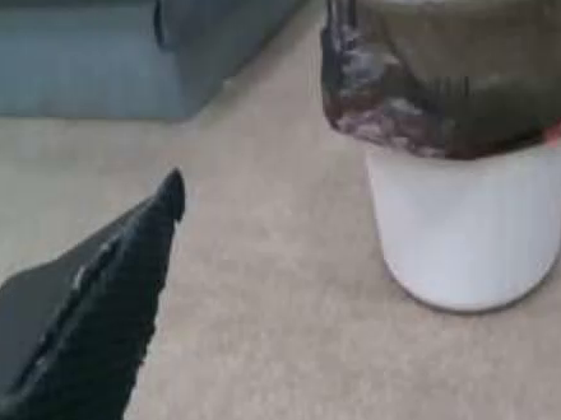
What is the distance between the camera and the point at <202, 63> in centimetres? Tell me briefly.
The camera is separated from the point at <202, 63> by 107.9 cm.
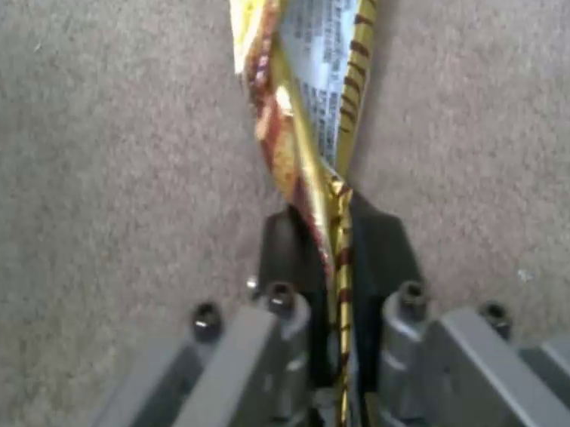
What is the distance between the camera and the point at <134, 318> in centimetres? Tell me briefly.
The camera is separated from the point at <134, 318> by 12.2 cm.
